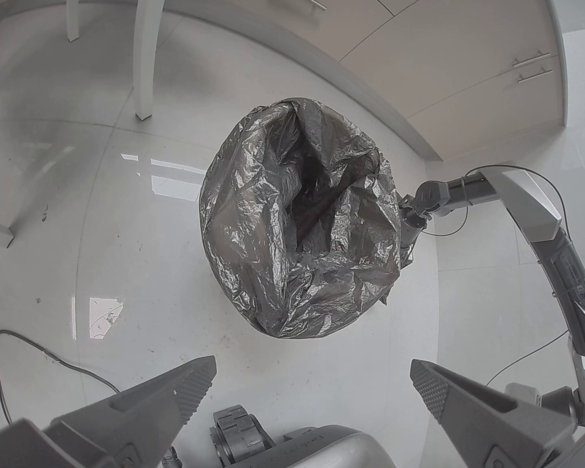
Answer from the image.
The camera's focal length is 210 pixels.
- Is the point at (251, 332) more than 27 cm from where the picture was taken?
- Yes.
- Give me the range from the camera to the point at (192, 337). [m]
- Its depth is about 0.327 m.
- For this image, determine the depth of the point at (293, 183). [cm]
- Close to 25.7 cm.
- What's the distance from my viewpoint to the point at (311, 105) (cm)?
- It's roughly 22.8 cm from the lens.
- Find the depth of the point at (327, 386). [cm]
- Close to 43.7 cm.
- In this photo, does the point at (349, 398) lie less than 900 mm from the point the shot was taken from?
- Yes.
